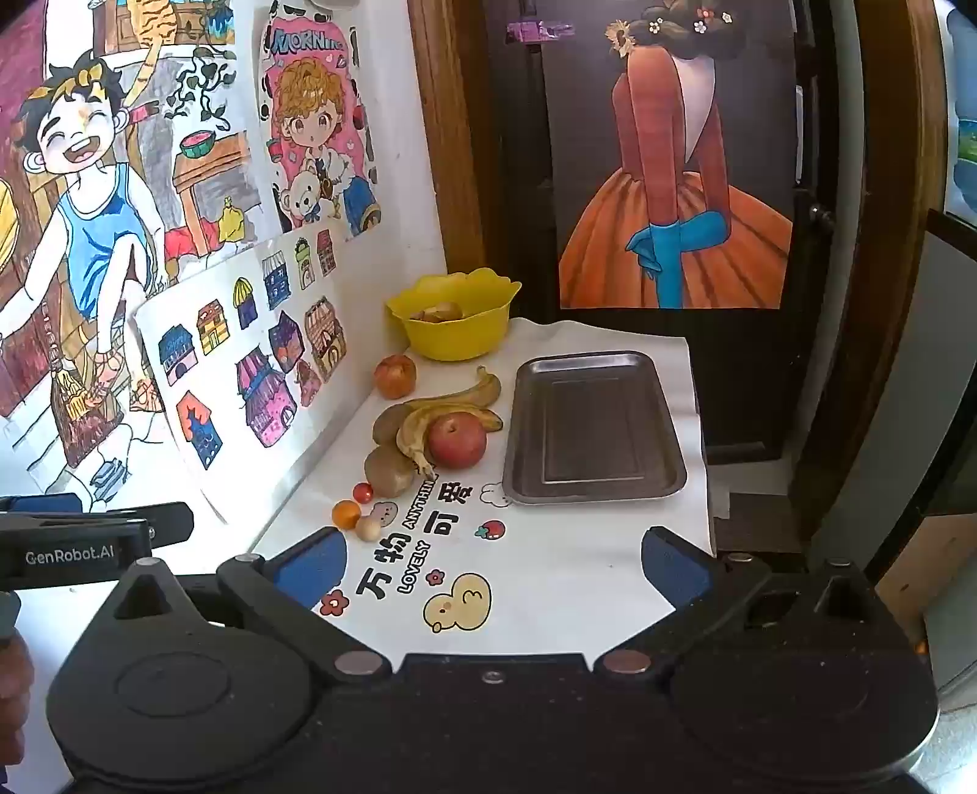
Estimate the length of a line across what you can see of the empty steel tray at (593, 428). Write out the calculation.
True size: about 20.3 cm
Edge pixels: (509, 431), (672, 423)
Apparent size = sqrt((672 - 509)^2 + (431 - 423)^2) = 163 px
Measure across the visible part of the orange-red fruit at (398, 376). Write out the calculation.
True size: about 6.4 cm
Edge pixels: (373, 379), (416, 375)
Apparent size = sqrt((416 - 373)^2 + (379 - 375)^2) = 43 px
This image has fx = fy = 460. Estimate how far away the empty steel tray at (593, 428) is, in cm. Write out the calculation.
Depth = focal length * true size / apparent size = 460 * 20.3 / 163 = 57.3 cm
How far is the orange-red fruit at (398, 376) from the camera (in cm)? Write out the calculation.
Depth = focal length * true size / apparent size = 460 * 6.4 / 43 = 68.5 cm
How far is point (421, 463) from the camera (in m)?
0.493
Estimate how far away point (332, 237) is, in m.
0.566
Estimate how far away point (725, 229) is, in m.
0.891
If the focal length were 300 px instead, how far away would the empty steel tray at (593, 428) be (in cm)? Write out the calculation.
Depth = focal length * true size / apparent size = 300 * 20.3 / 163 = 37.4 cm
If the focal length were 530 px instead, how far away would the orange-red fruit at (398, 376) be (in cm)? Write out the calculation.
Depth = focal length * true size / apparent size = 530 * 6.4 / 43 = 78.9 cm
